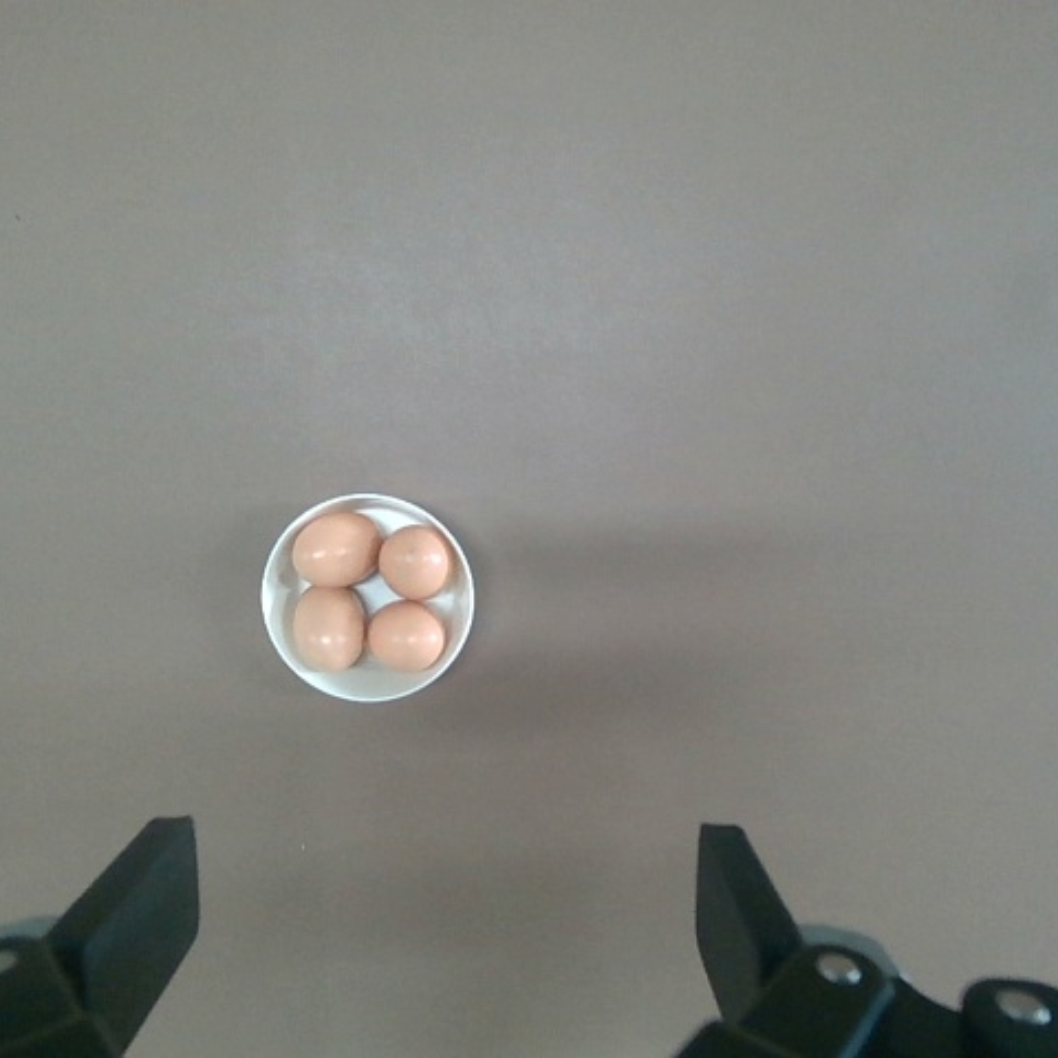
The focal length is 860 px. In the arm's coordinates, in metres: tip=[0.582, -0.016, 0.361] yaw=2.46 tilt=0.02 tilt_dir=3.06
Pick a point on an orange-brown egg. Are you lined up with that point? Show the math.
Orange-brown egg: pixel (327, 622)
Spot straight below the gripper: (481, 567)
Gap right in the image ~ -0.086 m
Gap up in the image ~ -0.024 m
Image right, in the arm's axes = (cos(yaw), sin(yaw)) = (cos(2.46), sin(2.46)) = (-0.777, 0.630)
Image up, in the arm's axes = (-sin(yaw), cos(yaw)) = (-0.630, -0.777)
Move = gap right * image right + gap up * image up = -0.086 * (-0.777, 0.630) + (-0.024) * (-0.630, -0.777) = (0.082, -0.036) m
Target = tip + move = (0.582, -0.016) + (0.082, -0.036) = (0.664, -0.052) m
Length of the move = sqrt(0.082**2 + (-0.036)**2) = 0.090 m
Lined up (within 0.02 m)? 0.090 >= 0.02, so no
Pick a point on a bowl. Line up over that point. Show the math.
Bowl: pixel (366, 682)
Spot straight below the gripper: (481, 567)
Gap right in the image ~ -0.067 m
Gap up in the image ~ -0.062 m
Image right, in the arm's axes = (cos(yaw), sin(yaw)) = (cos(2.46), sin(2.46)) = (-0.777, 0.630)
Image up, in the arm's axes = (-sin(yaw), cos(yaw)) = (-0.630, -0.777)
Move = gap right * image right + gap up * image up = -0.067 * (-0.777, 0.630) + (-0.062) * (-0.630, -0.777) = (0.091, 0.006) m
Target = tip + move = (0.582, -0.016) + (0.091, 0.006) = (0.673, -0.010) m
Length of the move = sqrt(0.091**2 + 0.006**2) = 0.091 m
Already lined up (within 0.02 m)? 0.091 >= 0.02, so no
